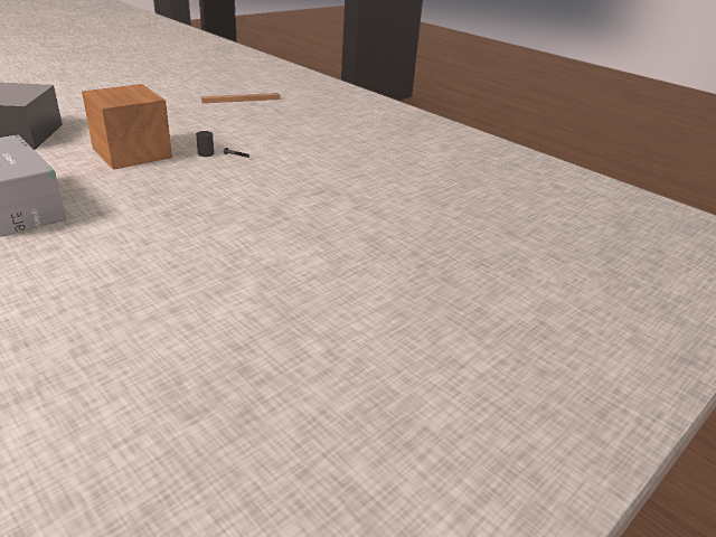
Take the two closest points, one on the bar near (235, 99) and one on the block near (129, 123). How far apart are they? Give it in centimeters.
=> 13.3 cm
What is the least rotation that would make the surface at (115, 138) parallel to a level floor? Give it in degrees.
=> 90°
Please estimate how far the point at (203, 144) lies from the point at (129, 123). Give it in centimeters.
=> 7.3 cm
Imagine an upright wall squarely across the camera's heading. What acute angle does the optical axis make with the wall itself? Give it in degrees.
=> 57°
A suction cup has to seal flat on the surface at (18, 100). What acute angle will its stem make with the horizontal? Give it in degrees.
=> 90°
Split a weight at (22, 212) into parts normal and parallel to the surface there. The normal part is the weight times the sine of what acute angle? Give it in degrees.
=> 0°
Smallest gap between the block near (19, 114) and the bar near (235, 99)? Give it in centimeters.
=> 16.7 cm
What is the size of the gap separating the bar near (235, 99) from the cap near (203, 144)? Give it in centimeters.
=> 15.8 cm
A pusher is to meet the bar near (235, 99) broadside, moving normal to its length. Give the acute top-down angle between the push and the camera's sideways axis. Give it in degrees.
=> 67°
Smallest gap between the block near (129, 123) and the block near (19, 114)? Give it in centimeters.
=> 5.4 cm
